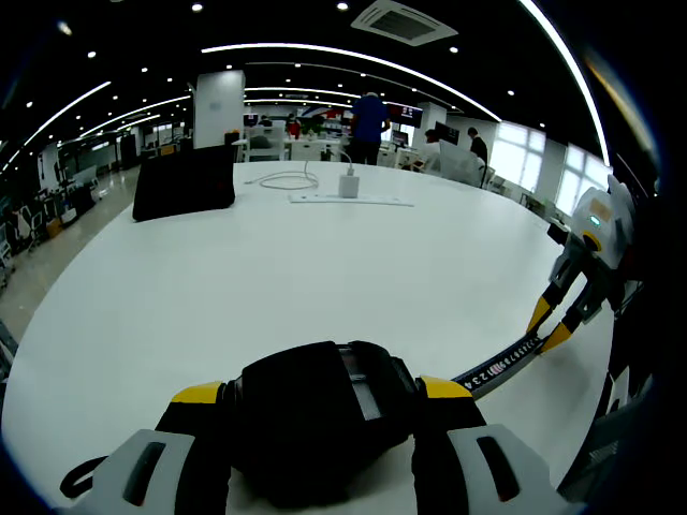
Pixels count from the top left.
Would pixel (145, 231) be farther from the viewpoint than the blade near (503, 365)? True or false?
True

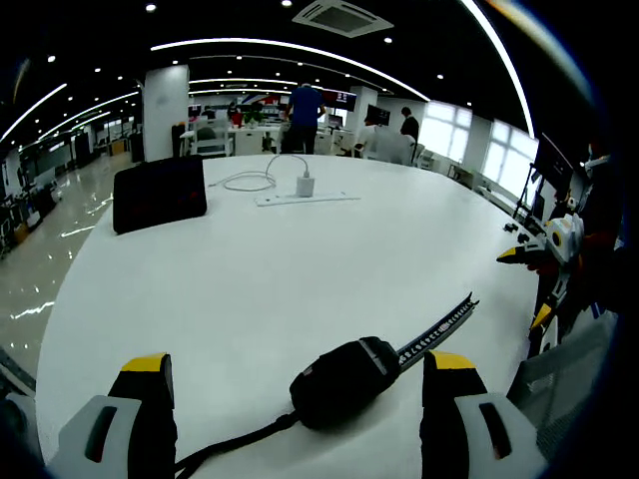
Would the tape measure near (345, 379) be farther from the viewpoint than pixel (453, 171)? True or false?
False

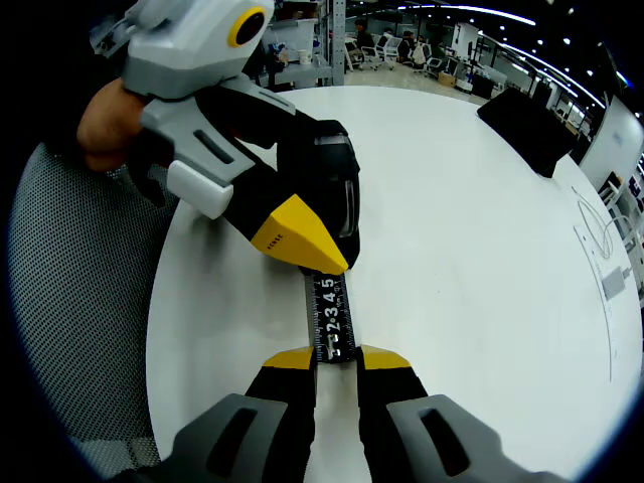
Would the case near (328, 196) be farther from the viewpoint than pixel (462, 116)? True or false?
False

